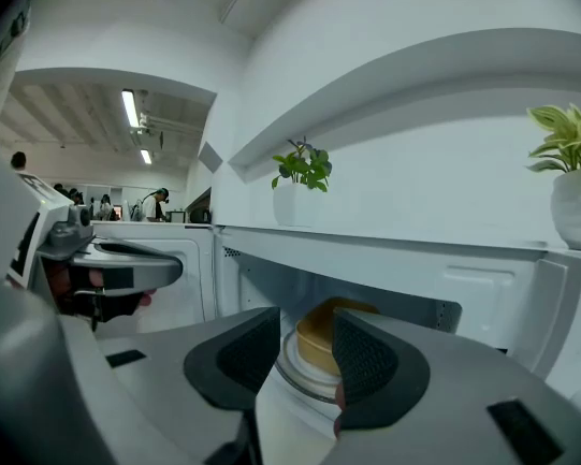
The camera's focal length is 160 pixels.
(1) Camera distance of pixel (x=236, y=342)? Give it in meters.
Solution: Close to 0.067 meters.
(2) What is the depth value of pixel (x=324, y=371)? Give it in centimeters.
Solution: Looks like 19.4 centimeters.
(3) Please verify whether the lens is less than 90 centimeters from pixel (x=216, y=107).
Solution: No
